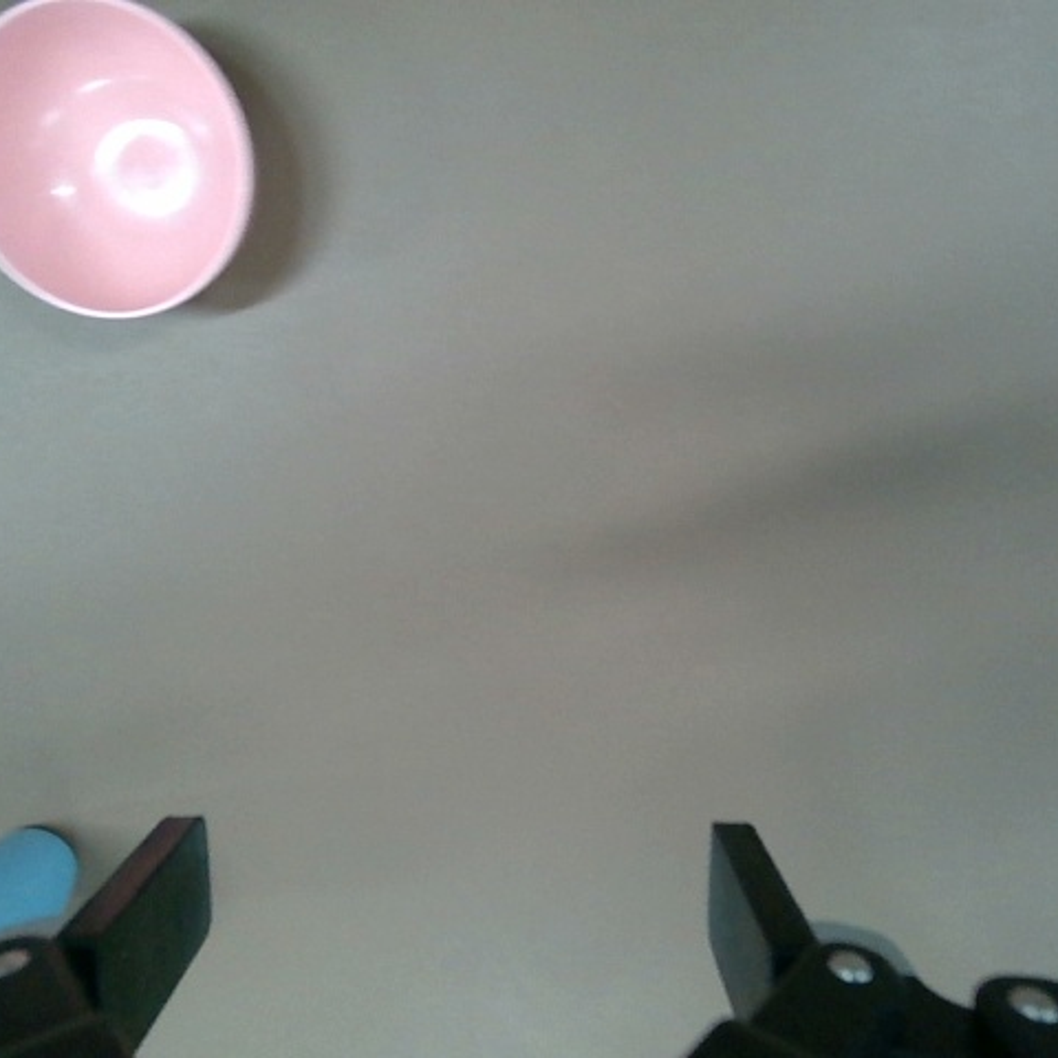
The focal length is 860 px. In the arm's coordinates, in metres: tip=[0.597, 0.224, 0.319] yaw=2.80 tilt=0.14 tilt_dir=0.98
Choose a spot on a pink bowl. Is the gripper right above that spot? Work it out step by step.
Pink bowl: pixel (93, 133)
Spot straight below the gripper: (518, 495)
Gap right in the picture ≈ -0.205 m
Gap up in the picture ≈ 0.186 m
Picture right, in the arm's axes = (cos(yaw), sin(yaw)) = (cos(2.80), sin(2.80)) = (-0.942, 0.335)
Picture up, in the arm's axes = (-sin(yaw), cos(yaw)) = (-0.335, -0.942)
Move = gap right * picture right + gap up * picture up = -0.205 * (-0.942, 0.335) + 0.186 * (-0.335, -0.942) = (0.131, -0.244) m
Goal = tip + move = (0.597, 0.224) + (0.131, -0.244) = (0.728, -0.020) m
Distance to move = sqrt(0.131^2 + (-0.244)^2) = 0.277 m
Lined up (within 0.02 m)? 0.277 >= 0.02, so no
